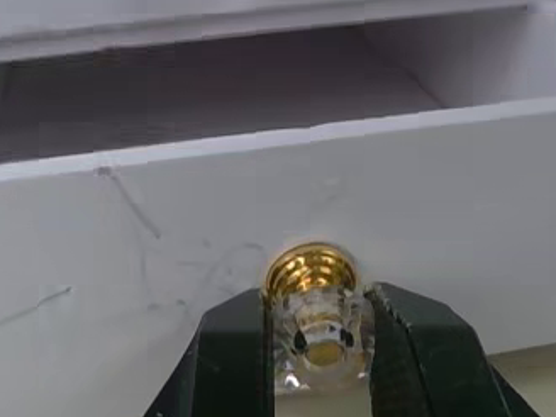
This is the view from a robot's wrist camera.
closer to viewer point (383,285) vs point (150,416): point (150,416)
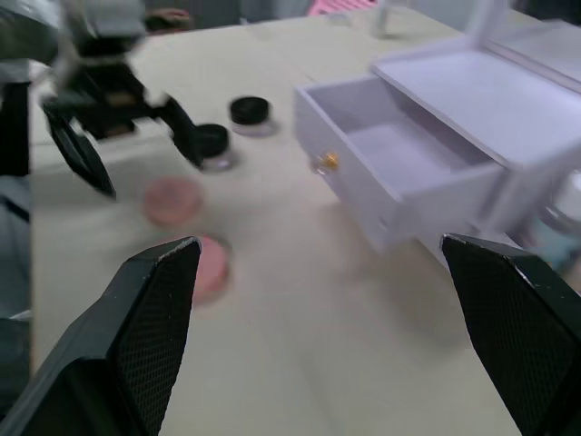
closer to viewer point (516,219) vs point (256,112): point (516,219)
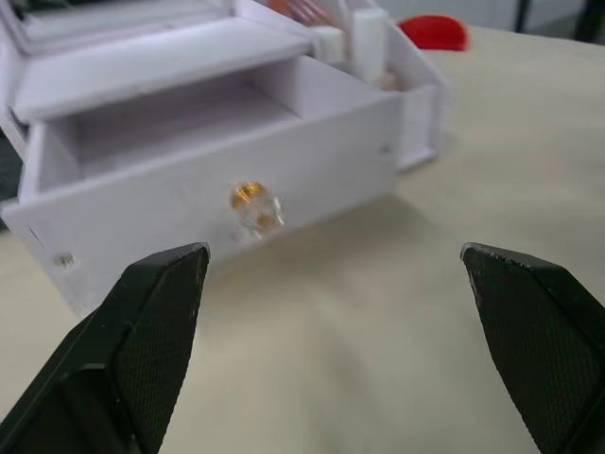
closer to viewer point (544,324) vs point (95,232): point (544,324)
